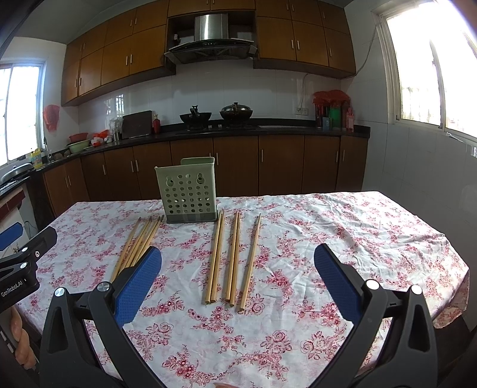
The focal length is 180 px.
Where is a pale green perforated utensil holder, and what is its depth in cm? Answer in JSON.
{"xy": [187, 185], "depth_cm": 39.4}
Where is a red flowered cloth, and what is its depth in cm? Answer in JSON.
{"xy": [290, 330], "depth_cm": 17.8}
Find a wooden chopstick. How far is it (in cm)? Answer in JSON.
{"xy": [255, 239], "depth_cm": 35.6}
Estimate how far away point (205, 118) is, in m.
1.611
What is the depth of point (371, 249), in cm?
28.9
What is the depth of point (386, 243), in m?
0.296
